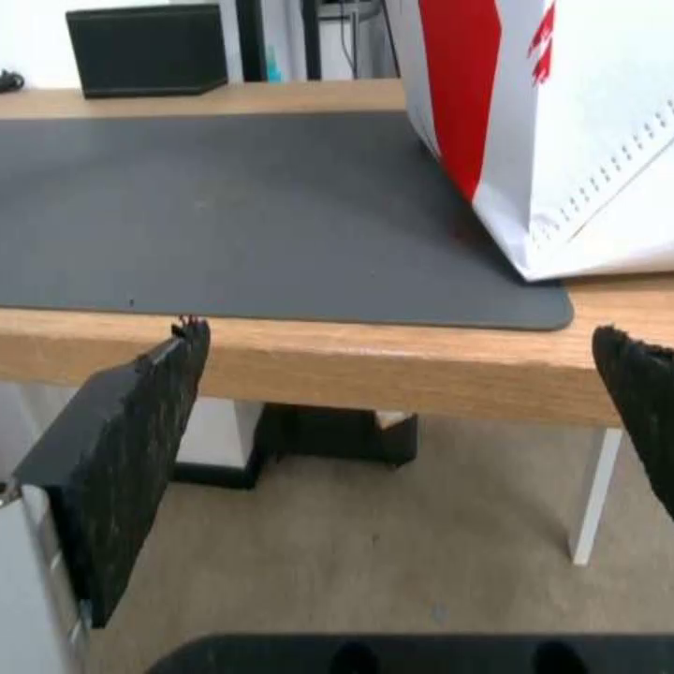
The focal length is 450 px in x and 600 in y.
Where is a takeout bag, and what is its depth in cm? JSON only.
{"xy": [613, 134], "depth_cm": 19.5}
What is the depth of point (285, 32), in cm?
118.0
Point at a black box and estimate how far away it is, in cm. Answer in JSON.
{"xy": [164, 50], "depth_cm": 69.8}
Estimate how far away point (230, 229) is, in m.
0.30
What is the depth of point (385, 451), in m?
1.25
